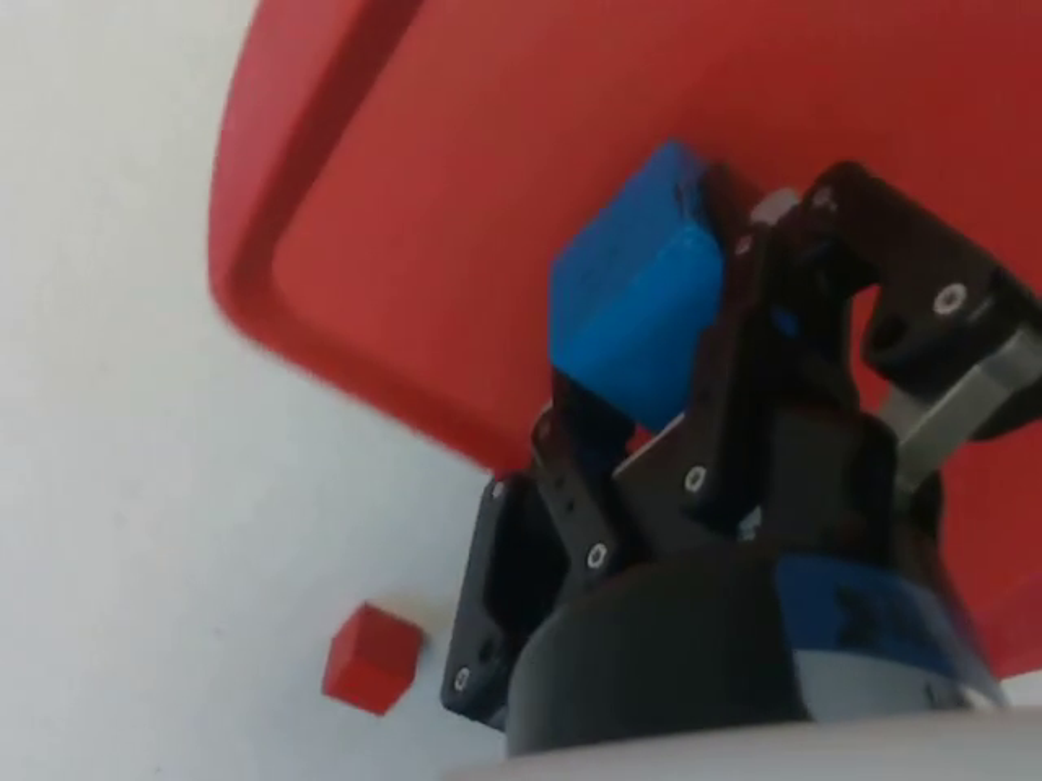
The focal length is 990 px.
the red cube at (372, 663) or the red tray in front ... The red tray.
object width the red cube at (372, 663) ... 1.6 inches.
